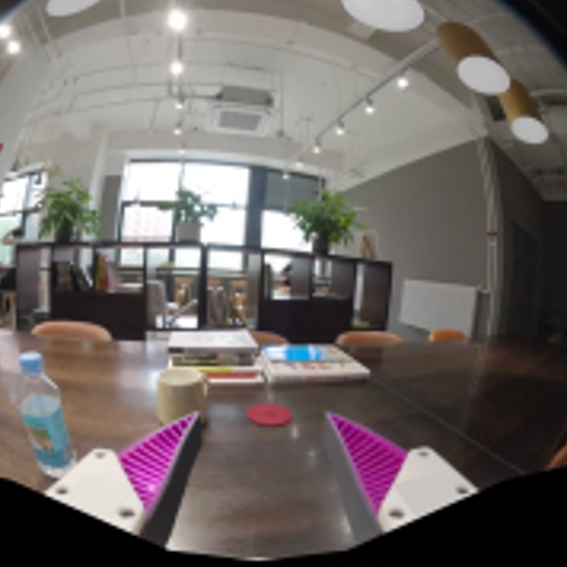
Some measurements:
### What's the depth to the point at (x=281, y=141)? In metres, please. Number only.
6.00

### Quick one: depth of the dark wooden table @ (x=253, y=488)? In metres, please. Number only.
0.28

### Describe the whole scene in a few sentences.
This is a wide, fisheye view of a bright indoor room with a long dark table in front and chairs on its far side. Behind the table, a dark shelf unit with potted plants on top stands before large windows. Track lights and cylindrical lamps hang from the ceiling, and the wall on the right is grey.

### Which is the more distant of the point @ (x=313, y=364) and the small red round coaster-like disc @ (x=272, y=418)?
point @ (x=313, y=364)

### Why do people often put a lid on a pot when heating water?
A lid keeps heat in, so the water boils sooner.

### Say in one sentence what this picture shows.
A gripper with two magenta-ribbed fingers is held over a dark wooden table with a bottle, a mug, a red disc and some books on it.

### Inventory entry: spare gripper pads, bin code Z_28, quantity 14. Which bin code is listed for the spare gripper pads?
The spare gripper pads are listed under bin code Z_28.

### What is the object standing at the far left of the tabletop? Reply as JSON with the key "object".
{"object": "plastic water bottle"}

